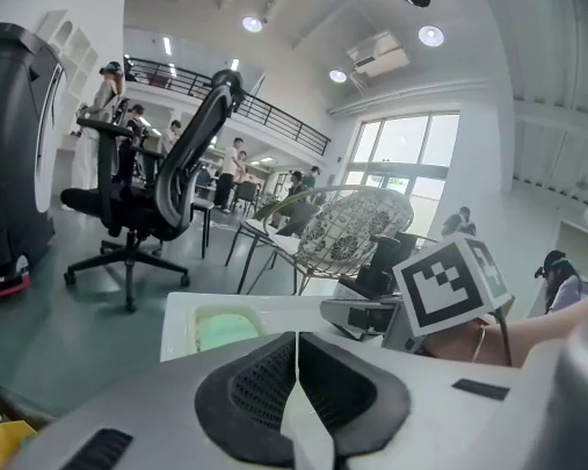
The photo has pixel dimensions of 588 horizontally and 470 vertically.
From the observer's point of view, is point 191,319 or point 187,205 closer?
point 191,319

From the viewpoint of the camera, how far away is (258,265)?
154.6 centimetres

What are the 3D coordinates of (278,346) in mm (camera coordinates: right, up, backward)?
(-8, -59, -82)

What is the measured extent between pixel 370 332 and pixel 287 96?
6.41 metres

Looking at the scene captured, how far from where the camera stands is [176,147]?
562mm

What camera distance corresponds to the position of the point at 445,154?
10.087ft

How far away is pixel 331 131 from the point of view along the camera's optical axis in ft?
19.21

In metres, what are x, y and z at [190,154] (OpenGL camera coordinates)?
(-0.539, 0.426, -0.808)

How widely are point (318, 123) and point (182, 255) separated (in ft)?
20.30

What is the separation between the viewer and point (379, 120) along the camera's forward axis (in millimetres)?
4701

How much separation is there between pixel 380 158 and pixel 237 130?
13.983 feet

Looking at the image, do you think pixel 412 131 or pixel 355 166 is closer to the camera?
pixel 412 131

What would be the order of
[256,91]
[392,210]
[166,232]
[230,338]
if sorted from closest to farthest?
[230,338] → [392,210] → [166,232] → [256,91]

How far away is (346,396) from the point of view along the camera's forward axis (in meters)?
0.06

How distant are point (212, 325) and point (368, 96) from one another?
6375 mm

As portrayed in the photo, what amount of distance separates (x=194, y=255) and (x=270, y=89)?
5598 millimetres

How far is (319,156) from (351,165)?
4.074 ft

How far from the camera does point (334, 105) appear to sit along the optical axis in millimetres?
5343

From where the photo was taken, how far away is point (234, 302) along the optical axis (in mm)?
208

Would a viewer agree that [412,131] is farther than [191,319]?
Yes

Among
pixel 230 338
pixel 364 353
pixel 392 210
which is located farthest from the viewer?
pixel 392 210

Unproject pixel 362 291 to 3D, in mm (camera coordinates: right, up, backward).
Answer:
(87, -72, -206)

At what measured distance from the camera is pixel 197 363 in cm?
6.0
